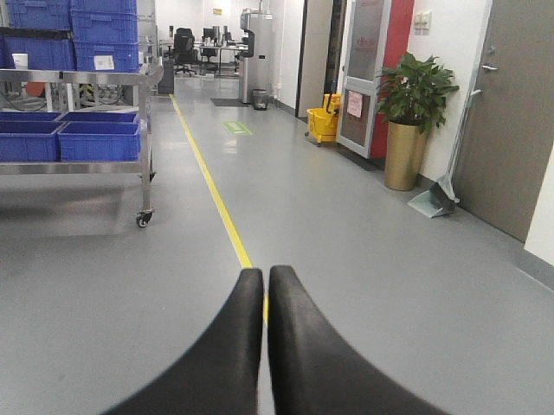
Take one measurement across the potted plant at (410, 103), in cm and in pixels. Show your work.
True span: about 86.3 cm
Opposite edges: (385, 166), (429, 57)
Apparent span = sqrt((429 - 385)^2 + (166 - 57)^2) = 118 px
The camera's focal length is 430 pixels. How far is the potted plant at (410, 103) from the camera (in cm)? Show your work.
Depth = focal length * true span / apparent span = 430 * 86.3 / 118 = 314.5 cm
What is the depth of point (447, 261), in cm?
232.8
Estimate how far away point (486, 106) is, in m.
2.820
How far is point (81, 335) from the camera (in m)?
1.595
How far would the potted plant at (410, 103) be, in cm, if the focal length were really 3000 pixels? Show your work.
Depth = focal length * true span / apparent span = 3000 * 86.3 / 118 = 2194.1 cm
